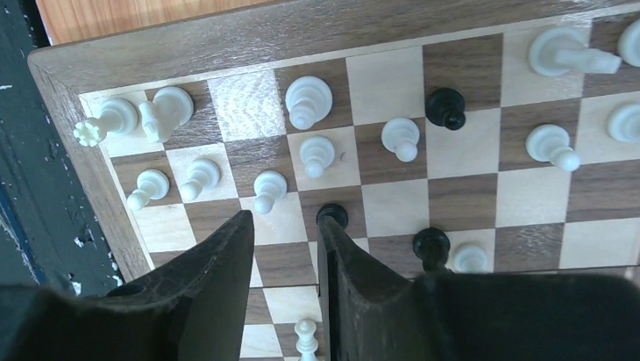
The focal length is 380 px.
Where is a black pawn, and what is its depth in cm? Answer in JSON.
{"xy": [445, 102], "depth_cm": 14.9}
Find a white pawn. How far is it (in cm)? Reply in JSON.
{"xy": [549, 140], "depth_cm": 15.1}
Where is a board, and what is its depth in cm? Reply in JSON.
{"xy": [554, 220], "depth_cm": 17.5}
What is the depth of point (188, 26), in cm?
15.7
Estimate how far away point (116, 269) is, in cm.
25.9
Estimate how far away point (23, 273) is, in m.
0.27
